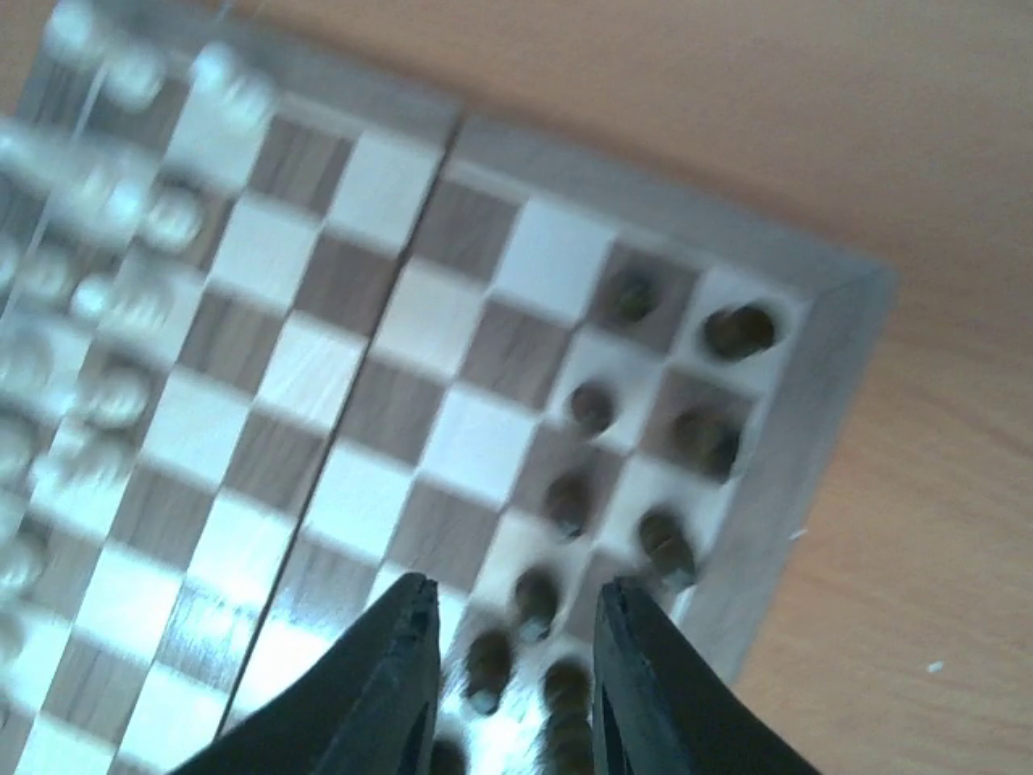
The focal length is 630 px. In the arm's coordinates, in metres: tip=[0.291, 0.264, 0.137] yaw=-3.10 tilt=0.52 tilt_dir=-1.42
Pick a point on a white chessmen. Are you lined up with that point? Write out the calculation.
White chessmen: at (246, 97)
Spot straight below the gripper: (548, 499)
Error right in the image: about -0.090 m
Error up in the image: about 0.123 m
Image right, in the arm's axes = (cos(yaw), sin(yaw)) = (cos(-3.10), sin(-3.10)) = (-0.999, -0.042)
Image up, in the arm's axes = (-sin(yaw), cos(yaw)) = (0.042, -0.999)
Move = error right * image right + error up * image up = -0.090 * (-0.999, -0.042) + 0.123 * (0.042, -0.999) = (0.095, -0.119) m
New position = tip + move = (0.291, 0.264) + (0.095, -0.119) = (0.386, 0.145) m
Length of the move = sqrt(0.095^2 + (-0.119)^2) = 0.152 m
Lined up (within 0.02 m)? 0.152 >= 0.02, so no
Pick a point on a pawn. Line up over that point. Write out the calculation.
Pawn: at (489, 657)
Spot straight below the gripper: (548, 499)
Error right in the image: about -0.018 m
Error up in the image: about -0.045 m
Image right, in the arm's axes = (cos(yaw), sin(yaw)) = (cos(-3.10), sin(-3.10)) = (-0.999, -0.042)
Image up, in the arm's axes = (-sin(yaw), cos(yaw)) = (0.042, -0.999)
Move = error right * image right + error up * image up = -0.018 * (-0.999, -0.042) + (-0.045) * (0.042, -0.999) = (0.016, 0.046) m
New position = tip + move = (0.291, 0.264) + (0.016, 0.046) = (0.307, 0.310) m
Length of the move = sqrt(0.016^2 + 0.046^2) = 0.049 m
Lined up before moving (within 0.02 m)? 0.049 >= 0.02, so no
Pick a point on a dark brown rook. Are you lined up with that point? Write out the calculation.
Dark brown rook: at (740, 331)
Spot straight below the gripper: (548, 499)
Error right in the image: about 0.051 m
Error up in the image: about 0.048 m
Image right, in the arm's axes = (cos(yaw), sin(yaw)) = (cos(-3.10), sin(-3.10)) = (-0.999, -0.042)
Image up, in the arm's axes = (-sin(yaw), cos(yaw)) = (0.042, -0.999)
Move = error right * image right + error up * image up = 0.051 * (-0.999, -0.042) + 0.048 * (0.042, -0.999) = (-0.049, -0.050) m
New position = tip + move = (0.291, 0.264) + (-0.049, -0.050) = (0.242, 0.214) m
Length of the move = sqrt((-0.049)^2 + (-0.050)^2) = 0.070 m
Lined up (within 0.02 m)? 0.070 >= 0.02, so no
